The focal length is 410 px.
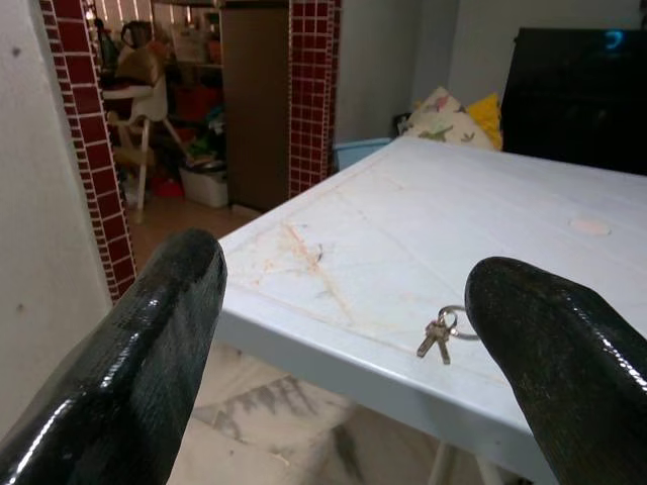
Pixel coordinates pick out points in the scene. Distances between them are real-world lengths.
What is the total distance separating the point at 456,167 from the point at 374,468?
69.9 cm

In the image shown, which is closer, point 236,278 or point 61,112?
point 236,278

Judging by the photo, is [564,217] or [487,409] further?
[564,217]

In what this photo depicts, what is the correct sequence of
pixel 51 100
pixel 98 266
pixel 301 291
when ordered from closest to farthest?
pixel 301 291
pixel 51 100
pixel 98 266

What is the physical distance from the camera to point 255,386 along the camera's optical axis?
3.809 ft

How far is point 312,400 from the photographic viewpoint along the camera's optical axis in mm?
1119

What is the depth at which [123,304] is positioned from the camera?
2.63 inches

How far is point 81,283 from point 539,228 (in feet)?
2.711

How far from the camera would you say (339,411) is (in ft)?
3.560

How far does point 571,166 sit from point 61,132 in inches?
40.10

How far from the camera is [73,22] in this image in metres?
0.680

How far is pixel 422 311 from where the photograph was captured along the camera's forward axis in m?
0.359

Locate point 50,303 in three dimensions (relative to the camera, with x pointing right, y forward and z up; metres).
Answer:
(-0.525, 0.776, -0.121)

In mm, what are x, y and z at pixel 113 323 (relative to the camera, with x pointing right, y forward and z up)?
(-33, 63, -13)

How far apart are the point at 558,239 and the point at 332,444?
0.748 m

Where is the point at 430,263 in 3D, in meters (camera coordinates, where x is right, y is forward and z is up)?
(0.111, 0.440, -0.025)

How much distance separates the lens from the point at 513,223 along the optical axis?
55.0 centimetres

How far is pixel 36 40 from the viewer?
661 mm

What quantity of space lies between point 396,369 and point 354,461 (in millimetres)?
783

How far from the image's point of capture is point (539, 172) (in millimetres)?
851

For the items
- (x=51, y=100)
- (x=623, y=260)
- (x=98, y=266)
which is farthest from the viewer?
(x=98, y=266)

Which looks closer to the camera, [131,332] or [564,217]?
[131,332]

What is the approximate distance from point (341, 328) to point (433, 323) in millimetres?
77
